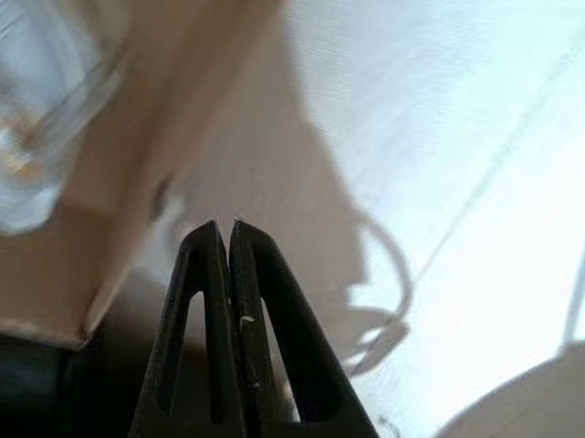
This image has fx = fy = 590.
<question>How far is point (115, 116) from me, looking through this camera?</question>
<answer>38.8 cm</answer>
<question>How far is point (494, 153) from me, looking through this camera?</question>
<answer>43.1 cm</answer>
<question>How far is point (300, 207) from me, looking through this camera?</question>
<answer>46.0 cm</answer>
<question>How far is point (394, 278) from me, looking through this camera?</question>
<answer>52.1 cm</answer>
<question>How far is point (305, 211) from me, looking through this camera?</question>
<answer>46.3 cm</answer>
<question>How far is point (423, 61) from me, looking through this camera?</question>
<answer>37.6 cm</answer>
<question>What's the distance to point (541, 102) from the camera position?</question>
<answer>40.2 cm</answer>
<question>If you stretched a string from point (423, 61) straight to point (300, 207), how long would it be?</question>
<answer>13.7 cm</answer>
